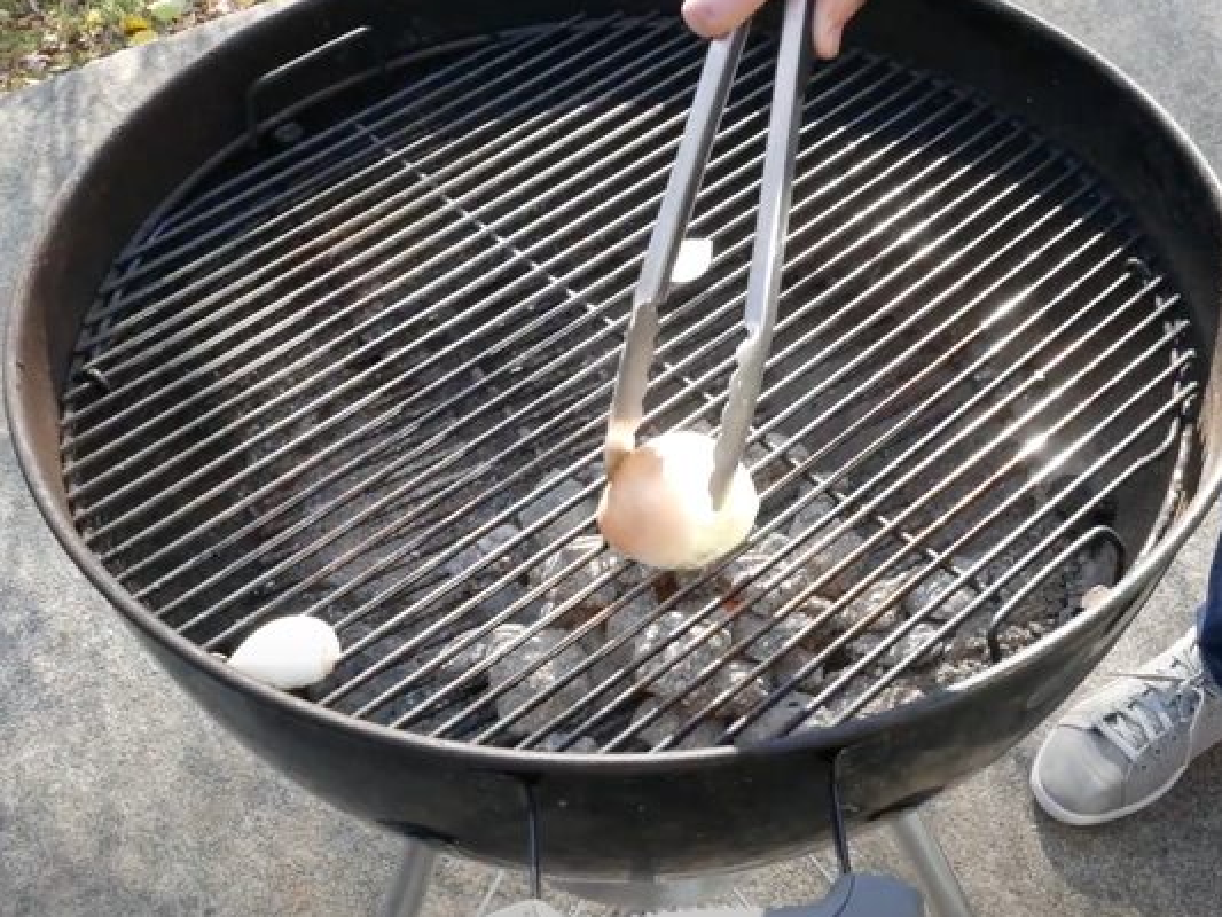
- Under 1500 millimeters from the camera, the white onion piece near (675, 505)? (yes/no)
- yes
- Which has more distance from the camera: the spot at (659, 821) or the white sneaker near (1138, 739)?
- the white sneaker near (1138, 739)
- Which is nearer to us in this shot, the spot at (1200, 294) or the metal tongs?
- the metal tongs
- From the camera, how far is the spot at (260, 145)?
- about 1387 millimeters
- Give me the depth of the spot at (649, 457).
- about 1160 millimeters
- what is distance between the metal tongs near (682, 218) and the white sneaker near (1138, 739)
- about 645 millimeters
